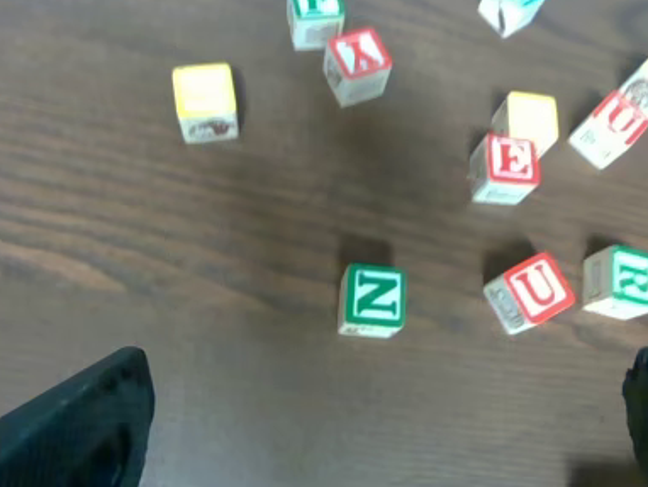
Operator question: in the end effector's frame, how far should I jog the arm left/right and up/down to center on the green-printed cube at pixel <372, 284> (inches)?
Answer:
left by 0.2 inches; down by 3.5 inches
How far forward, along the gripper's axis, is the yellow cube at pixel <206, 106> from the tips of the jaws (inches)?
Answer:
8.1 inches
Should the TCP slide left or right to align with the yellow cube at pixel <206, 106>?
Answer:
left
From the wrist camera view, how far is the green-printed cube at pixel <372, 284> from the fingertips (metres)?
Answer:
0.173 metres
